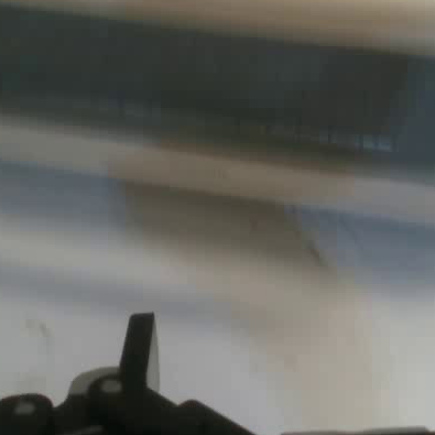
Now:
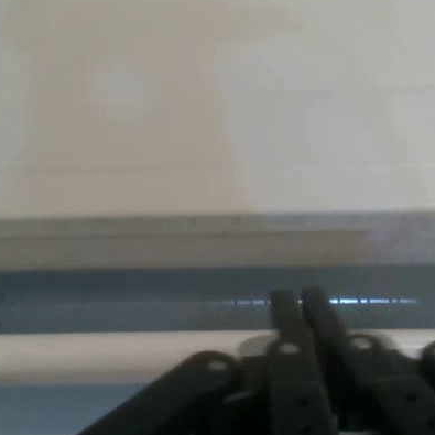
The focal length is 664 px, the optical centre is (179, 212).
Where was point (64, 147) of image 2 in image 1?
out of view
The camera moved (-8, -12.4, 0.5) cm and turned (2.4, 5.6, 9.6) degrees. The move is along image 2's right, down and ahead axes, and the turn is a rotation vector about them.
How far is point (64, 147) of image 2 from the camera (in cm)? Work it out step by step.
Same point in image 1: out of view, so can't triangulate
Estimated depth ≈ 26.1 cm
